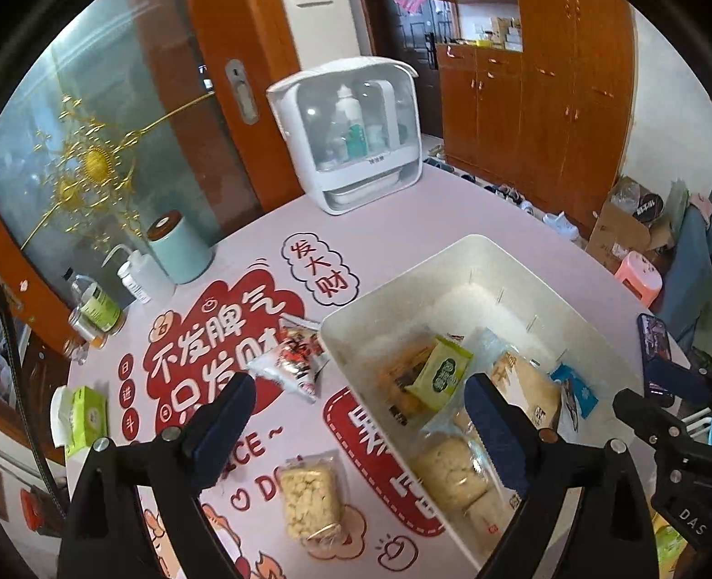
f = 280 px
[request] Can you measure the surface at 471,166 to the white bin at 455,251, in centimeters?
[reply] 199
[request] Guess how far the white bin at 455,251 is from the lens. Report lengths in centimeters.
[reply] 34
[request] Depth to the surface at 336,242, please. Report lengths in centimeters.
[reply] 51
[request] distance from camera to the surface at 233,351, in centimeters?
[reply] 39
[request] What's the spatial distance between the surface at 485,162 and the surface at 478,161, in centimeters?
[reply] 6
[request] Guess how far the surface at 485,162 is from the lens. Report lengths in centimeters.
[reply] 179
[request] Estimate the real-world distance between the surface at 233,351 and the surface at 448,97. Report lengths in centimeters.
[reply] 218
